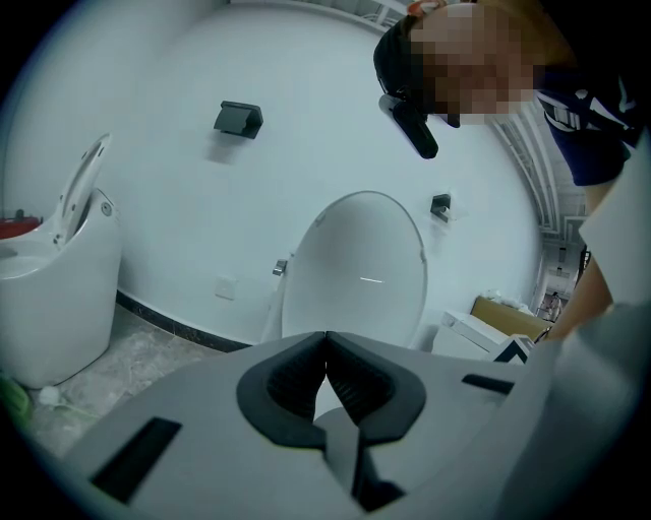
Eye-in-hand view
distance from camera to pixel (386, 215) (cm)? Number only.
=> 39.4
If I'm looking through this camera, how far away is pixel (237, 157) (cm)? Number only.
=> 56.2
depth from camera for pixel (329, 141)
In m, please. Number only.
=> 0.632
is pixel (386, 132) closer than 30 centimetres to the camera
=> no
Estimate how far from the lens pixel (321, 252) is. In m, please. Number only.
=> 0.349
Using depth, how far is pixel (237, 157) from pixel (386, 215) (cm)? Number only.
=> 67.1
